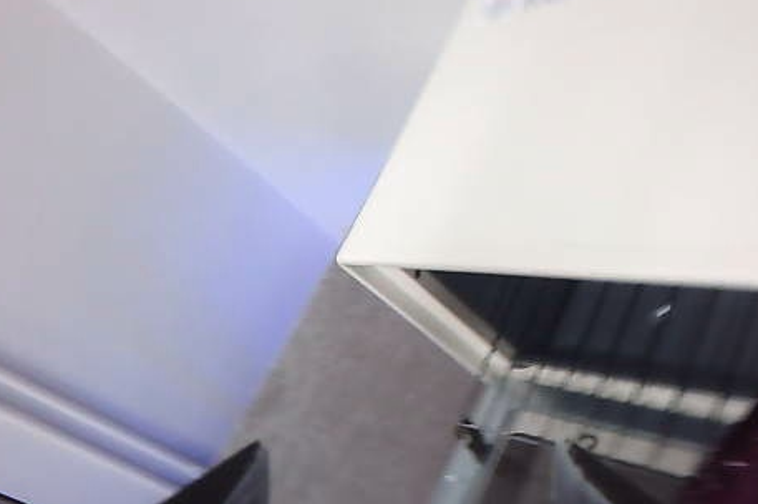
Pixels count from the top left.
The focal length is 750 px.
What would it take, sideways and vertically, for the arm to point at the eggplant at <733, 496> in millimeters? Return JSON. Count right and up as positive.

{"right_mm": 130, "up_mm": -108}

